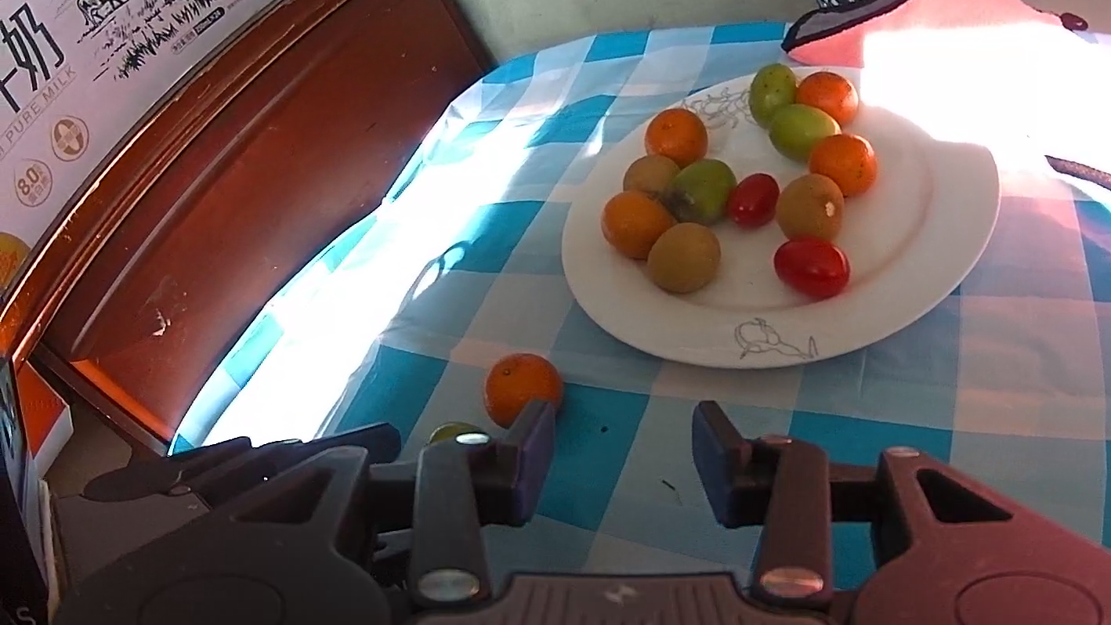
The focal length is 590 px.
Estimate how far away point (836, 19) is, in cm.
35.5
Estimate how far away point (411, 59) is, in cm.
45.7
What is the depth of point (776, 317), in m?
0.207
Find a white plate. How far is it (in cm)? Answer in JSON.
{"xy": [921, 229], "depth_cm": 20.9}
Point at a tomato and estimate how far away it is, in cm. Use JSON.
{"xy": [807, 264], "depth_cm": 20.6}
